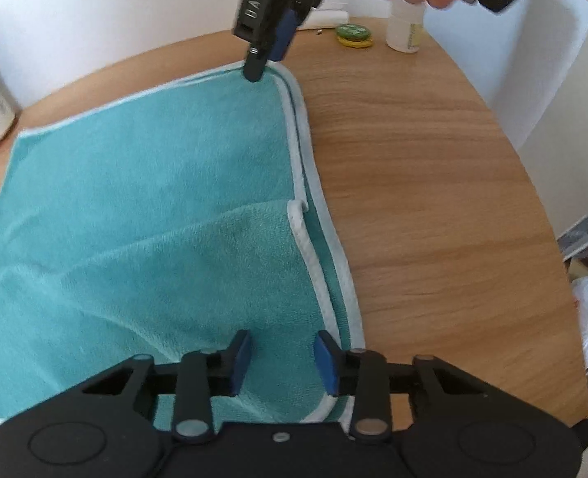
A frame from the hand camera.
camera-to-spot at pixel x=220, y=98 distance: 245 millimeters.
true distance the spot at pixel x=370, y=220 to the spot at pixel x=91, y=70: 450 millimeters.
the spot at pixel x=370, y=220 observed depth: 194 millimeters.
the spot at pixel x=441, y=289 depth: 171 millimeters.
